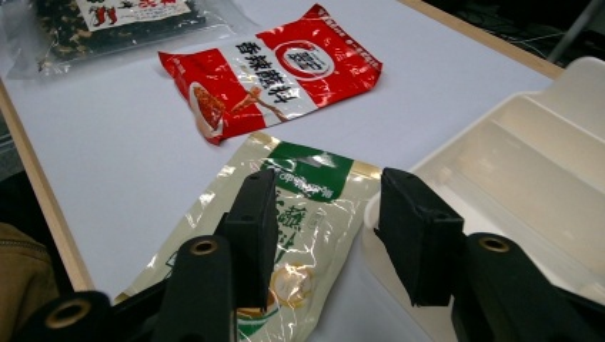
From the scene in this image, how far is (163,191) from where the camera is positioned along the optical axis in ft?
0.846

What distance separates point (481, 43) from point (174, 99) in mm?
431

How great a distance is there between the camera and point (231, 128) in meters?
0.293

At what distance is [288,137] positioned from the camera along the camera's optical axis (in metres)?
0.300

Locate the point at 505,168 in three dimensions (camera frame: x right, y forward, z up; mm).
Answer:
(165, 250, 2)

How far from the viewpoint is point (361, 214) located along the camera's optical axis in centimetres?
25.1

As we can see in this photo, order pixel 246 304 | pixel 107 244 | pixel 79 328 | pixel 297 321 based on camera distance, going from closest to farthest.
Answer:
pixel 79 328 → pixel 246 304 → pixel 297 321 → pixel 107 244

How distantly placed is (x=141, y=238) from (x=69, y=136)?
141mm

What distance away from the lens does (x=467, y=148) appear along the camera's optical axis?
26.5cm

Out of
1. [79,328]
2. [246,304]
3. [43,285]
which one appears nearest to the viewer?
[79,328]

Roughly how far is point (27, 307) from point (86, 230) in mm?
82

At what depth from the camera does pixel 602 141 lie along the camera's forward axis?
0.245 metres

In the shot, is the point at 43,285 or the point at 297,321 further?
the point at 43,285

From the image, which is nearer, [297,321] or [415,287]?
[415,287]

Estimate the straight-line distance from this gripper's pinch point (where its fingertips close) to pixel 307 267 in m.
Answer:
0.128

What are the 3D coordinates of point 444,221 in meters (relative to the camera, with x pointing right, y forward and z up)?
(0.032, 0.069, -0.011)

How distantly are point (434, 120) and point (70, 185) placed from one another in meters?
0.345

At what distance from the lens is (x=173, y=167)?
10.76 inches

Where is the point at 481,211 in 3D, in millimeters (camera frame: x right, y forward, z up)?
(148, 254, -33)

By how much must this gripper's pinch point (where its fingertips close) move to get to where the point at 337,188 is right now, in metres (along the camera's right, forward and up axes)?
(0.021, 0.151, -0.009)

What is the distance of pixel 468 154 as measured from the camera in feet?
0.883

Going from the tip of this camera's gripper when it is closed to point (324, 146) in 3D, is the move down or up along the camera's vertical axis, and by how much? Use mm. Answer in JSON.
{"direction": "up", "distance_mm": 30}

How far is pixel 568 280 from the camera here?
0.735ft

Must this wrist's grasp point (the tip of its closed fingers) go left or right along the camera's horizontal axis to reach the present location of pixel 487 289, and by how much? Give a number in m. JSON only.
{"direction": "right", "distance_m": 0.025}

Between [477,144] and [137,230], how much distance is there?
283mm

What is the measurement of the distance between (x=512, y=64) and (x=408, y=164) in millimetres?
239

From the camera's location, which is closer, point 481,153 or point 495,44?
point 481,153
